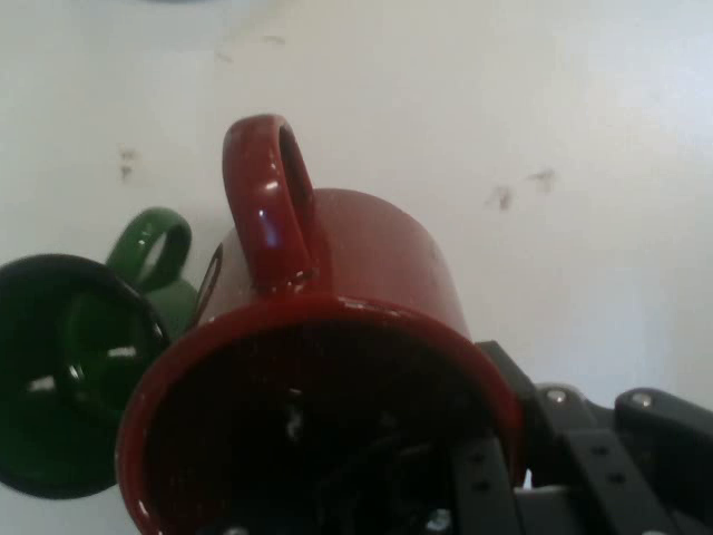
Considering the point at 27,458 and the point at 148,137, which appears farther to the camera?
the point at 148,137

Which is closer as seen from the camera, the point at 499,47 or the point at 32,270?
the point at 32,270

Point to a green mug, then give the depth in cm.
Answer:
(78, 368), 32.2 cm

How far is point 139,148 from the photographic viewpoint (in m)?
0.324

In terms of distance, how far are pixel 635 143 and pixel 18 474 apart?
11.69 inches

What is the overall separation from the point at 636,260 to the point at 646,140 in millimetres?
54

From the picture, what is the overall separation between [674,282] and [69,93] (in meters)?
0.295

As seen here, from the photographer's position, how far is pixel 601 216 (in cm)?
30.8

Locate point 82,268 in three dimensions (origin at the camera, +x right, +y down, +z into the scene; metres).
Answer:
(-0.102, 0.001, 0.252)

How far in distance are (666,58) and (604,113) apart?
0.116 feet

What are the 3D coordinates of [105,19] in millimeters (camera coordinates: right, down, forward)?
(-119, -117, 322)

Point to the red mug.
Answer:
(334,368)

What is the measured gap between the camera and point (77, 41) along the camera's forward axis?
1.061 feet

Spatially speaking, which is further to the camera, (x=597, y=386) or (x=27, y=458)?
(x=597, y=386)

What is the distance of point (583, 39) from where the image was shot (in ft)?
0.999

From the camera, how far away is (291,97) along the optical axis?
31.6 cm

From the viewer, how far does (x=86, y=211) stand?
1.074ft

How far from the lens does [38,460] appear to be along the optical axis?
0.284m

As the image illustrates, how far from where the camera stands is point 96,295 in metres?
0.314
